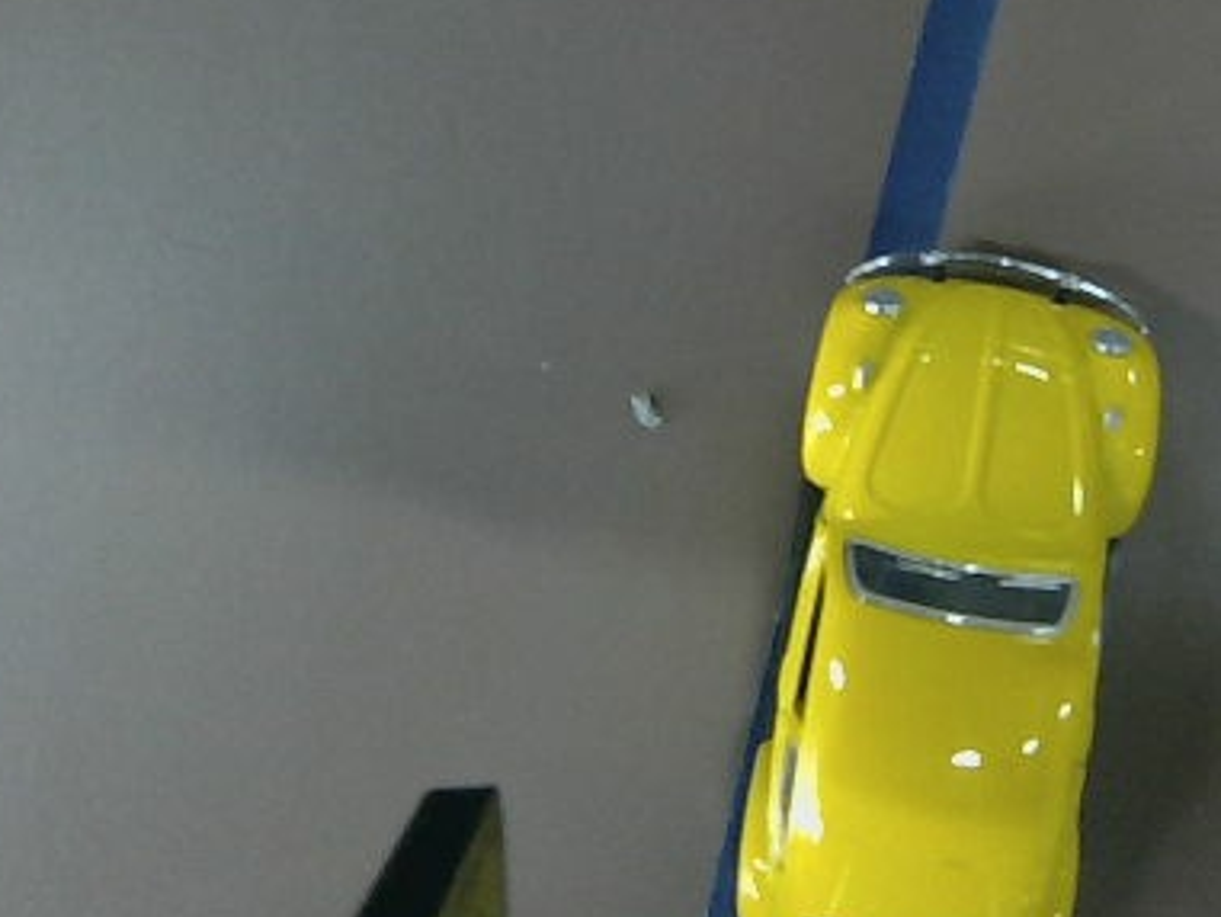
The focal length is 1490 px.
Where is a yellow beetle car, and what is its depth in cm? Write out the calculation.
Pixel: (985, 415)
Opposite edges: (789, 628), (1095, 679)
Apparent size = sqrt((1095 - 789)^2 + (679 - 628)^2) = 310 px
True size ≈ 4.0 cm
Depth = focal length * true size / apparent size = 1490 * 4.0 / 310 = 19.2 cm
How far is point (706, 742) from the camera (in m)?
0.226
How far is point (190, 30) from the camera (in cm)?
22.5
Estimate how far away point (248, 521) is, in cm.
22.9
